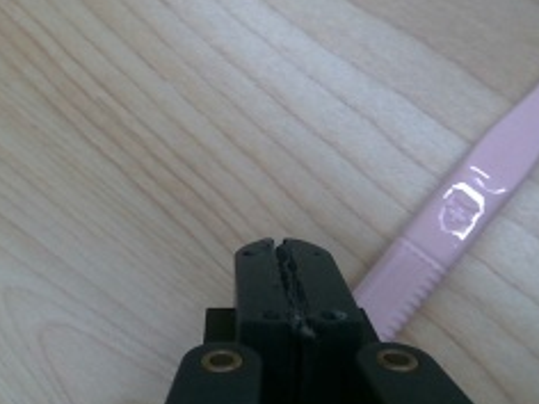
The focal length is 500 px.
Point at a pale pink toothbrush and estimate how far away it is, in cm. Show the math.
Pixel: (446, 227)
Edge pixels: (488, 130), (532, 167)
Size in pixels = sqrt((532 - 488)**2 + (167 - 130)**2) = 57 px
True size ~ 1.2 cm
Distance = focal length * true size / size in pixels = 500 * 1.2 / 57 = 10.5 cm
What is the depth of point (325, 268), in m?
0.09
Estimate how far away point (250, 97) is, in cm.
11.8
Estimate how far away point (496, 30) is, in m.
0.10
